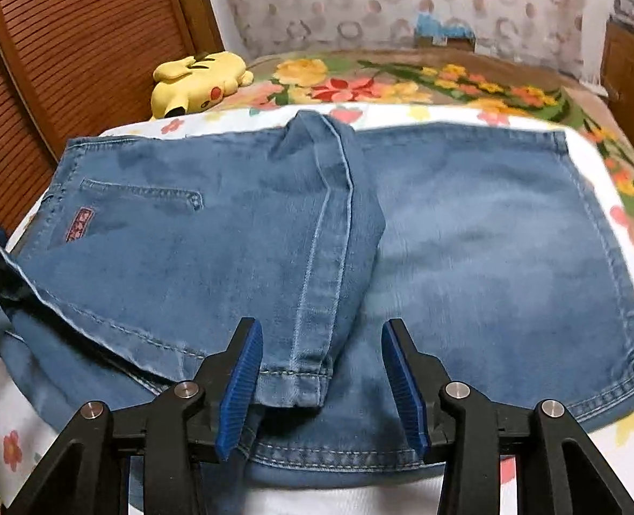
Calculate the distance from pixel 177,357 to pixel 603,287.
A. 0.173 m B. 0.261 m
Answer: B.
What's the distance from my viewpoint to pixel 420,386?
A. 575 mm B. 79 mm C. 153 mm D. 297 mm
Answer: B.
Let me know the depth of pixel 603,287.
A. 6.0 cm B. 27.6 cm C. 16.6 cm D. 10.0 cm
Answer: C.
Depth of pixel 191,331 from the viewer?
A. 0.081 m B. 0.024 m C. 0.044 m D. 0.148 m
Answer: D.
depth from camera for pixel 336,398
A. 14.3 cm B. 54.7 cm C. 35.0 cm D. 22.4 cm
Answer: A.
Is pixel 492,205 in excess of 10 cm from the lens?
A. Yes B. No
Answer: A.
